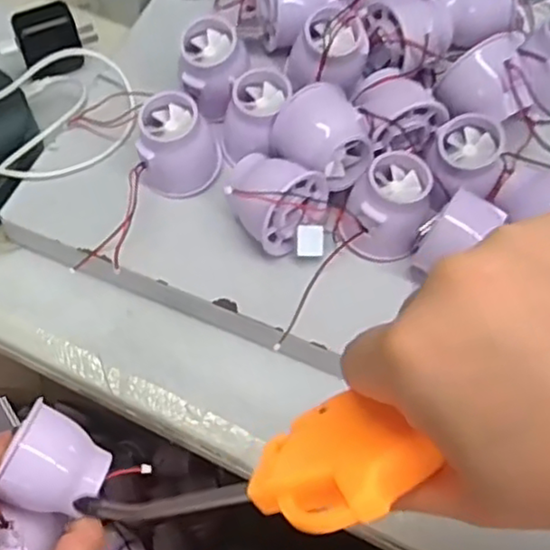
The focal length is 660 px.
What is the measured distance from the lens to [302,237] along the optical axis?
0.457m

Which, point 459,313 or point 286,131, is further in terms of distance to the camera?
point 286,131

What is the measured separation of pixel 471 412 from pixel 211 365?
0.300 m

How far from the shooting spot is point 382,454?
19.9 centimetres

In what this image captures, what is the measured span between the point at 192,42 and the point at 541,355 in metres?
0.403

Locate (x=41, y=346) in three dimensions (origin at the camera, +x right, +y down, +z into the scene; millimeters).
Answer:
(-168, 51, 459)

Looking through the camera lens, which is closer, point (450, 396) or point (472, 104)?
point (450, 396)

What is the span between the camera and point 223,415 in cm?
43.5

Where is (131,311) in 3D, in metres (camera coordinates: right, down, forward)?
(-0.104, 0.028, 0.472)

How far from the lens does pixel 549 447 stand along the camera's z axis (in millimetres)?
159

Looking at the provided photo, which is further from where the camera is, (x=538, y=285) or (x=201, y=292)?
(x=201, y=292)

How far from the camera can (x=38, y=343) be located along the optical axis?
0.460m

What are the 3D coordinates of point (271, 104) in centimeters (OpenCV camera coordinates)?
(-0.4, -11.2, 48.1)

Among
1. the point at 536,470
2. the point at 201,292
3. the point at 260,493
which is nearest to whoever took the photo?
the point at 536,470

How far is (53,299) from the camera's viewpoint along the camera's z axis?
0.479m

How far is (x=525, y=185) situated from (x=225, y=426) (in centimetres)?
24.6

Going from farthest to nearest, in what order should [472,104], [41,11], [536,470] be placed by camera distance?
[41,11] > [472,104] > [536,470]

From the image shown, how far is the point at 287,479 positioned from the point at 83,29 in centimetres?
48.6

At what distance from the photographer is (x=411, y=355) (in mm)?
175

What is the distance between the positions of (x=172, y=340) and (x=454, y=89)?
0.859 ft

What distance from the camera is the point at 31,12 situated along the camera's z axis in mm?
552

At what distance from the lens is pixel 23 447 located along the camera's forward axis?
12.70 inches

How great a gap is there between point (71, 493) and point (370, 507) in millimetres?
196
